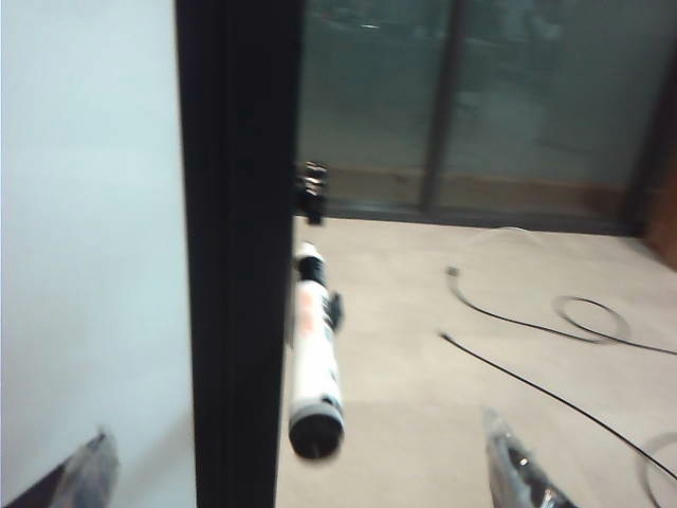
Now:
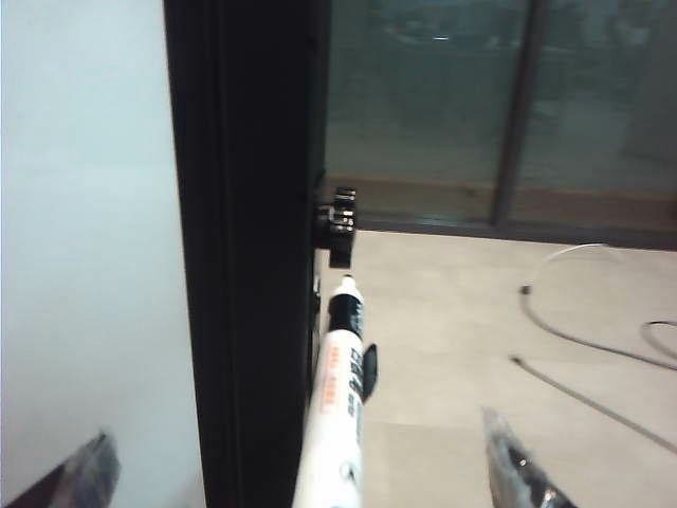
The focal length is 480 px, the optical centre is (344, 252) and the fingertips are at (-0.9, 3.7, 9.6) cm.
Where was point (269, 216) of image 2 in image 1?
[260, 181]
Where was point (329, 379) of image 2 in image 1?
[306, 315]
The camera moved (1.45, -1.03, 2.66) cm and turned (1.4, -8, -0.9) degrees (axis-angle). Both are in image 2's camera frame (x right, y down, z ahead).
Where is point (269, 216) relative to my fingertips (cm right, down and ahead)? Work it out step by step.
Match in image 1: (260, 181)
Lens distortion: small
Without the rotation = (260, 181) rotated by (-1.4, 8, 0.9) degrees = (329, 193)
Shift in x = 329 - 269 = 60 px
Pixels from centre = 329 - 344 = -15 px
Depth = (focal length · move right - pixels from centre · move ahead) / shift = (480 · 1.45 - (-15) · 2.66) / 60 = (696 - (-39.9)) / 60 = 735.9 / 60 = 12.3 cm
Right of the camera = (x - centre x) · depth / focal length = (269 - 344) · 12.3 / 480 = -1.9 cm
Down from the camera = (y - centre y) · depth / focal length = (216 - 252) · 12.3 / 480 = -0.9 cm
From the fingertips = (right, down, depth) - fingertips = (-1.9, -0.9, 12.3) - (-0.9, 3.7, 9.6) = (-1.0, -4.6, 2.7) cm
Is that point where the fingertips would close? no
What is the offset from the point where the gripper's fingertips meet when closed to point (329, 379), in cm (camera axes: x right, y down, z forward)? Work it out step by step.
Match in image 1: (306, 315)
Lens distortion: small
Without the rotation = (306, 315) rotated by (-1.4, 8, 0.9) degrees = (372, 327)
Shift in y = 327 - 379 = -52 px
Pixels from centre = 327 - 252 = 75 px
Depth = (focal length · move down - pixels from centre · move ahead) / shift = (480 · (-1.03) - 75 · 2.66) / (-52) = (-494.4 - 199.5) / (-52) = -693.9 / (-52) = 13.3 cm
Right of the camera = (x - centre x) · depth / focal length = (329 - 344) · 13.3 / 480 = -0.4 cm
Down from the camera = (y - centre y) · depth / focal length = (379 - 252) · 13.3 / 480 = 3.5 cm
From the fingertips = (right, down, depth) - fingertips = (-0.4, 3.5, 13.3) - (-0.9, 3.7, 9.6) = (0.5, -0.2, 3.7) cm
Is that point where the fingertips would close? no
